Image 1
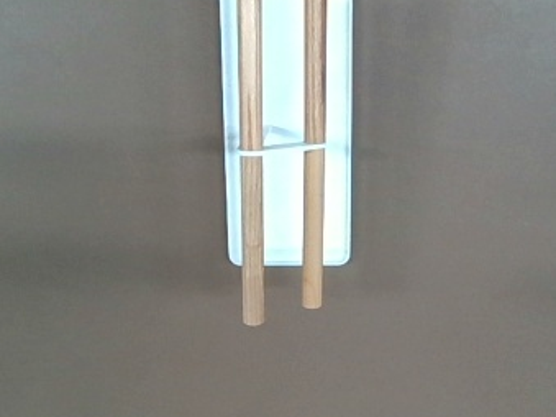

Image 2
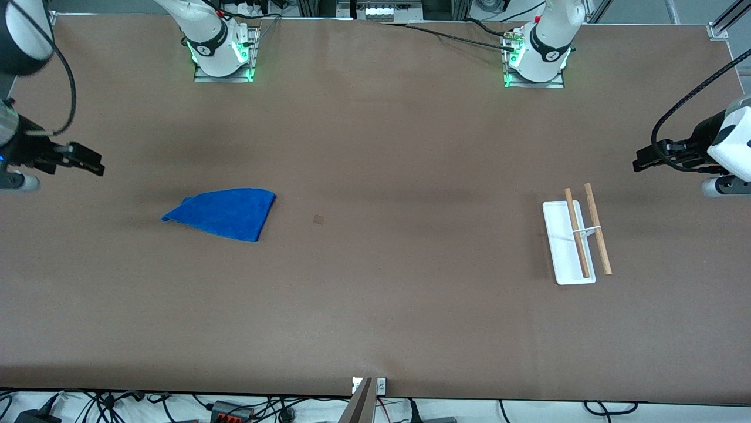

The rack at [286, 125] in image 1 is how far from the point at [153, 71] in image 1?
Estimated: 119 millimetres.

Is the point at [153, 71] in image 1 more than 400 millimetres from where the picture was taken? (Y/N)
Y

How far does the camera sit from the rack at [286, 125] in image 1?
Maybe 516 millimetres.

